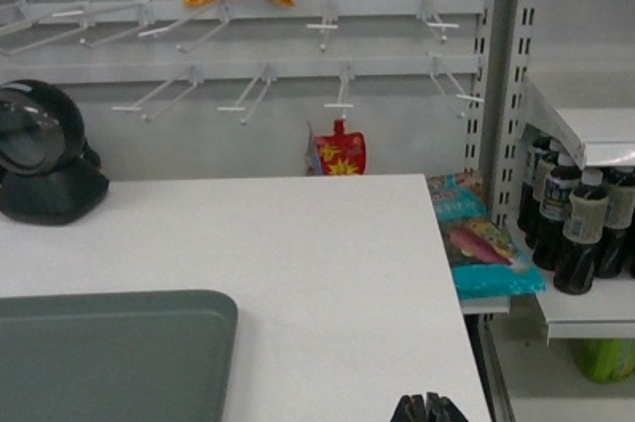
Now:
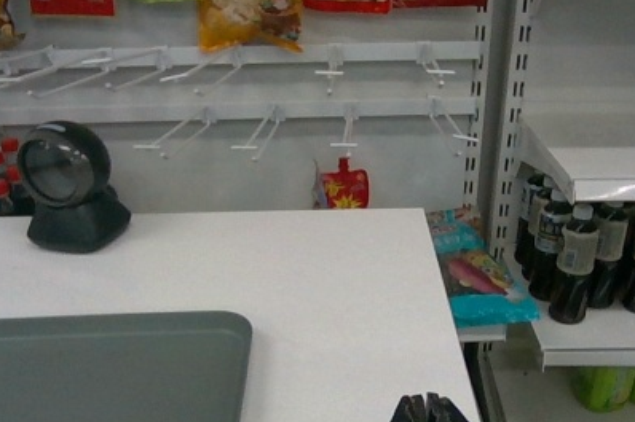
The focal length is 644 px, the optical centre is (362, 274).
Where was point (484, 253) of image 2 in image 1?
[486, 221]
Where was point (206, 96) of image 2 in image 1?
[191, 53]
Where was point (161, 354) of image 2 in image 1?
[139, 338]
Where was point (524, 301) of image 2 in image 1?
[528, 272]
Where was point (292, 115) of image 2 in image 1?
[284, 74]
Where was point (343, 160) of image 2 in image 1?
[339, 122]
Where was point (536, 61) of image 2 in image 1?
[544, 15]
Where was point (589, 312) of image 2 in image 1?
[596, 283]
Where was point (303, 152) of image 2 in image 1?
[296, 113]
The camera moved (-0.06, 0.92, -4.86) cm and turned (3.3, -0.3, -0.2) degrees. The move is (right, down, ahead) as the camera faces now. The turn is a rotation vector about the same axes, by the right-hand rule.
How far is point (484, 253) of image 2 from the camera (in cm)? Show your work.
Match in image 1: (486, 221)
Lens distortion: small
With the camera's turn undone = (486, 221) rotated by (-3.3, 0.3, 0.2) degrees = (489, 259)
Disparity in y = 259 − 253 = 6 px, too small to triangulate
Depth ≈ 110.4 cm
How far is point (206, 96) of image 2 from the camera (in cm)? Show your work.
Match in image 1: (191, 53)
Lens distortion: small
With the camera's turn undone = (191, 53) rotated by (-3.3, 0.3, 0.2) degrees = (198, 93)
Disparity in x = 198 − 206 = -8 px, too small to triangulate
Depth ≈ 113.2 cm
